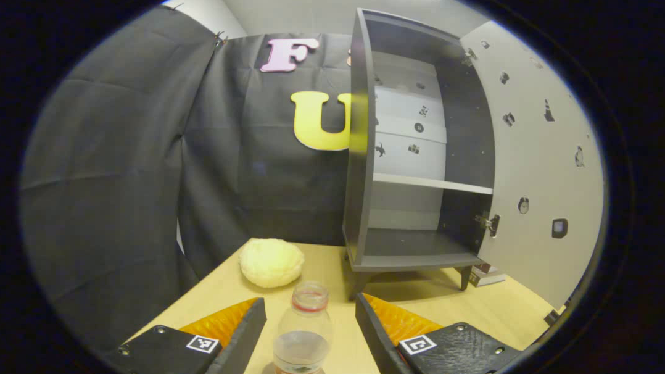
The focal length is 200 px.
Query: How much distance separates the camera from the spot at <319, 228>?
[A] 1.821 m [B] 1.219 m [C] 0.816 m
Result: C
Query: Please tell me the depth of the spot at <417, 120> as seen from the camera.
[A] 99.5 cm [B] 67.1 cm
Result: B
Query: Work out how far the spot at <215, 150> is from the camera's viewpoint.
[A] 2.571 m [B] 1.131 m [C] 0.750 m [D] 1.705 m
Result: C
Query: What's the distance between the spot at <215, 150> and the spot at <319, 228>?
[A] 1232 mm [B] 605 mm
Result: B
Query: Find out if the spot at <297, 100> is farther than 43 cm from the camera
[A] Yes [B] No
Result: A
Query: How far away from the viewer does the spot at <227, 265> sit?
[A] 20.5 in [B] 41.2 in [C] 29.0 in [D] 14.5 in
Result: A
